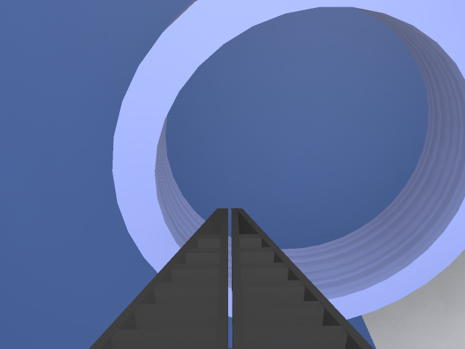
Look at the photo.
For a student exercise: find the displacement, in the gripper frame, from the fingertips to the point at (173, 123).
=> 1.5 centimeters left, then 2.1 centimeters up, then 1.6 centimeters forward
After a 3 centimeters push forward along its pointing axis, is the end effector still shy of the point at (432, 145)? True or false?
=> false
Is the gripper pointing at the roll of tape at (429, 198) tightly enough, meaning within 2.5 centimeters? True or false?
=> false
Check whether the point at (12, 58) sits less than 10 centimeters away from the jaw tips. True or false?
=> true
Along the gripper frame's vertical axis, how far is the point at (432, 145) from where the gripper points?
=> 1.4 centimeters up
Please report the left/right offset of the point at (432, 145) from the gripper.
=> 5.8 centimeters right
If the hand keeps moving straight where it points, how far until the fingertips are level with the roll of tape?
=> 0.6 centimeters
